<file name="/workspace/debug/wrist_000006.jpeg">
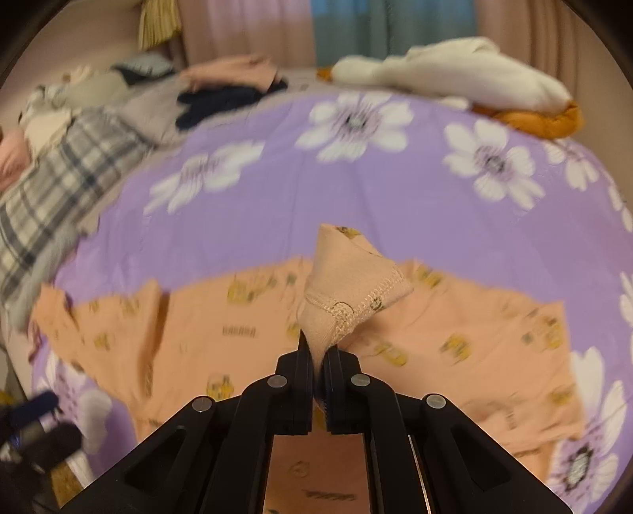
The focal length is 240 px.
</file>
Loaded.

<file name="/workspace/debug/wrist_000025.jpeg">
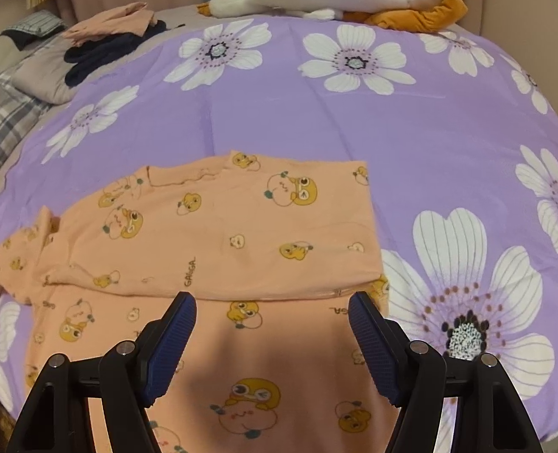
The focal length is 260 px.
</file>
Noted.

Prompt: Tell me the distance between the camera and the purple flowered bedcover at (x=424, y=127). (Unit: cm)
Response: Around 30.4 cm.

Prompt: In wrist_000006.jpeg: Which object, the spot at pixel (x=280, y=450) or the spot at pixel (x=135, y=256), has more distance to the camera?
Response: The spot at pixel (x=135, y=256).

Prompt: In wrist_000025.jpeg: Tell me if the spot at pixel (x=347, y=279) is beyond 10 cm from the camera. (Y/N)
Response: Y.

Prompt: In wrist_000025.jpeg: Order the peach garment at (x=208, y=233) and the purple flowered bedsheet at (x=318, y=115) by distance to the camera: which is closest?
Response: The peach garment.

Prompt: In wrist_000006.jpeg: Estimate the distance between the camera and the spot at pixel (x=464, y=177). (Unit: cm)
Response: Around 32.5 cm.

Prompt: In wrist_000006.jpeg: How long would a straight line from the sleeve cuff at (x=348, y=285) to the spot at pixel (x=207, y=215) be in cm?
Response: Around 27.8 cm.

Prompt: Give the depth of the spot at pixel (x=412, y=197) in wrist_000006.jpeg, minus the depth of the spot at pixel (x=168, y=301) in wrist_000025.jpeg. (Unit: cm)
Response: 10.9 cm.

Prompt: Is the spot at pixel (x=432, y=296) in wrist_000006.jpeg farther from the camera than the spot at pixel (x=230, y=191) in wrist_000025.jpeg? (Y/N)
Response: N.

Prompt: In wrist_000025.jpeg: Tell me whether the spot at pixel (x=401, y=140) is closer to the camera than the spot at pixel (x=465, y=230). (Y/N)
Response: N.

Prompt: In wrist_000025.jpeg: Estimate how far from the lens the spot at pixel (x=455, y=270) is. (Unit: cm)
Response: Around 18.6 cm.

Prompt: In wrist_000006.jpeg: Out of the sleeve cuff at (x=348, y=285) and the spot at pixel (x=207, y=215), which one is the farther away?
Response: The spot at pixel (x=207, y=215).

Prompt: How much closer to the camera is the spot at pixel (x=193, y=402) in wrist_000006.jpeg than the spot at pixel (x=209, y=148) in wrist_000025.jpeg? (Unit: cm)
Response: 23.6 cm.

